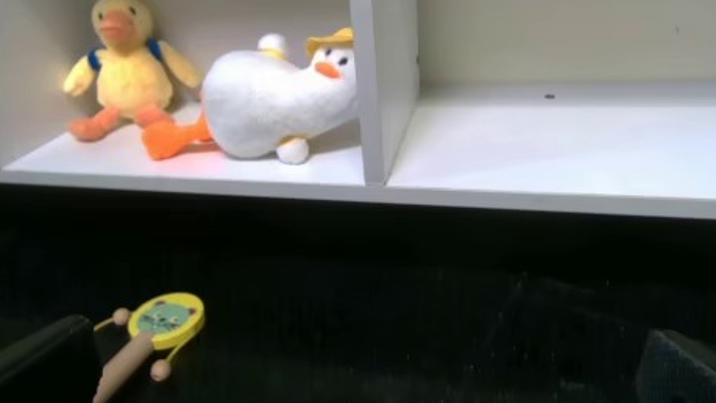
What translation, sideways and vertical only, points the jaws at the wooden handle?
[a] left 0.132 m, then down 0.174 m
[b] left 0.132 m, then up 0.174 m
[c] right 0.132 m, then up 0.174 m
[d] right 0.132 m, then down 0.174 m
-> [a] left 0.132 m, then down 0.174 m
I need to center on the yellow duck. Shift left or right?
[a] left
[b] right
-> [a] left
which way to nudge the arm for the white goose plush, left or right
[a] left
[b] right
-> [a] left
Determine the axial distance between the fingertips and the wooden handle.
[a] 0.073 m
[b] 0.135 m
-> [b] 0.135 m
The white goose plush — how far ahead of the fingertips along the approach axis?
[a] 0.089 m
[b] 0.150 m
[c] 0.251 m
-> [c] 0.251 m
Determine if the end effector, advanced 0.1 m along its pointing direction, would still be short of the yellow duck.
[a] Yes
[b] No
-> [a] Yes
